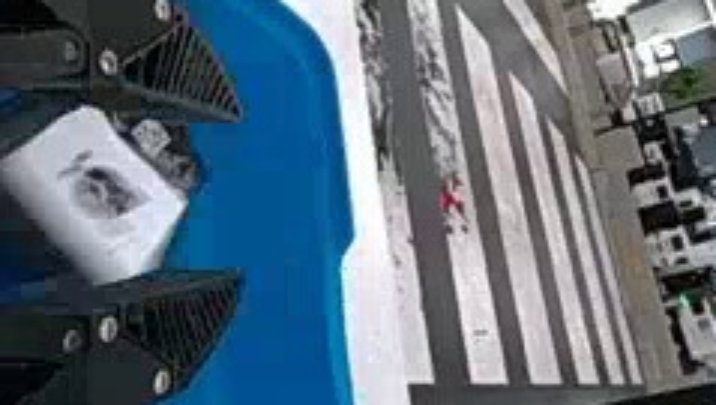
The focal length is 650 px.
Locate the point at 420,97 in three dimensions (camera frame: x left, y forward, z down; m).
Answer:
(-0.289, 2.899, -0.470)

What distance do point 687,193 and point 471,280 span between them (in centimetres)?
632.8

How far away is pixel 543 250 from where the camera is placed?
4.006 m

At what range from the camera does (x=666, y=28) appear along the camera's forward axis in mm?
7188

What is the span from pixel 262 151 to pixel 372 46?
2.329 meters

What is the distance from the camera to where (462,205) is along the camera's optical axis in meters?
2.968

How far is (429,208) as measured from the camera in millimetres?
2623

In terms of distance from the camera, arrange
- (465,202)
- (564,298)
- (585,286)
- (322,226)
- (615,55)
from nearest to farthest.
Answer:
(322,226), (465,202), (564,298), (585,286), (615,55)

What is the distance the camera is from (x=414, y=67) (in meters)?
2.934

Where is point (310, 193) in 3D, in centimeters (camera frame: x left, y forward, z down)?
(2.2, 33.0, -0.5)

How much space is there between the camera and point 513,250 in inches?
135.80

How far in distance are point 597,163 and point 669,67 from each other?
1.760 m

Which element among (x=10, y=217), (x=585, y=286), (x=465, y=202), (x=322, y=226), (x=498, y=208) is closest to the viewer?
(x=10, y=217)

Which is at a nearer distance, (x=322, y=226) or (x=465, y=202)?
(x=322, y=226)

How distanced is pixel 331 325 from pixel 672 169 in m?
8.644

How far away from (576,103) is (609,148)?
638 millimetres

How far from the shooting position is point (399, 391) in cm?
47.0

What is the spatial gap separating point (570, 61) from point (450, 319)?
5.130m

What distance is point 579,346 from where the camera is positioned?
13.367ft

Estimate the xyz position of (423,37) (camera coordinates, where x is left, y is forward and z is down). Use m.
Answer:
(-0.331, 3.169, -0.810)

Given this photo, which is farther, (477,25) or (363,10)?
(477,25)

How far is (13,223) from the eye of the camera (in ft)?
0.776
